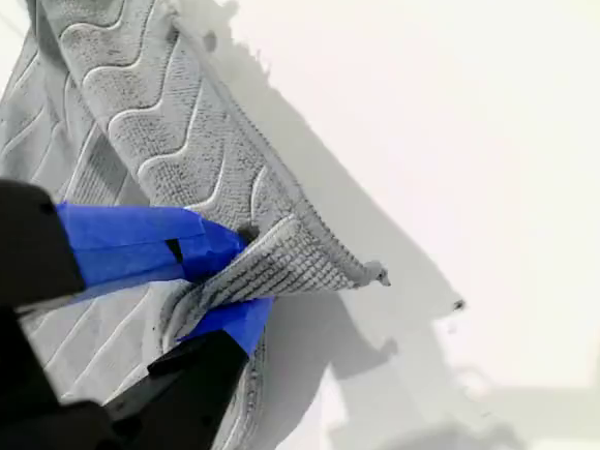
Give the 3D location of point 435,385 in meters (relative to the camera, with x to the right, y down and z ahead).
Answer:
(0.050, 0.060, 0.175)

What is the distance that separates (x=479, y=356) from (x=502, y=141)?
0.075 m

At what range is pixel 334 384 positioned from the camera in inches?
7.83

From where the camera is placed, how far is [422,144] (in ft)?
0.548

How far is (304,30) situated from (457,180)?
0.282 ft

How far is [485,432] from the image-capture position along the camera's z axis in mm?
167

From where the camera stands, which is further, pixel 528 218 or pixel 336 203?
pixel 336 203

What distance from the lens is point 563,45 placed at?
14.0 centimetres

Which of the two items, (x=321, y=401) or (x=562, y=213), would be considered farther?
(x=321, y=401)

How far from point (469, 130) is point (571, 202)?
39 millimetres

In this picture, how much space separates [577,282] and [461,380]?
0.053 metres

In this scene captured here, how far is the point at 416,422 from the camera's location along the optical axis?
181 millimetres

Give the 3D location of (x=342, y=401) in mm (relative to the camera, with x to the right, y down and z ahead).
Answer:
(18, 74, 198)

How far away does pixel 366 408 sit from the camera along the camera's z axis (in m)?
0.192

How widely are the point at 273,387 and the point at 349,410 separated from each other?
1.50 inches

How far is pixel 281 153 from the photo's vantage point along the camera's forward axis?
20.0 cm

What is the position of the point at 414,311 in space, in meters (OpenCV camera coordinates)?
(0.043, 0.033, 0.176)

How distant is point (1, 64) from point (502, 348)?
34.4 cm

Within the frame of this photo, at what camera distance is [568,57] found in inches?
5.49

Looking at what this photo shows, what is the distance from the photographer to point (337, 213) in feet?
0.620

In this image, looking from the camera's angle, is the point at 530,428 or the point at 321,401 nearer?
the point at 530,428
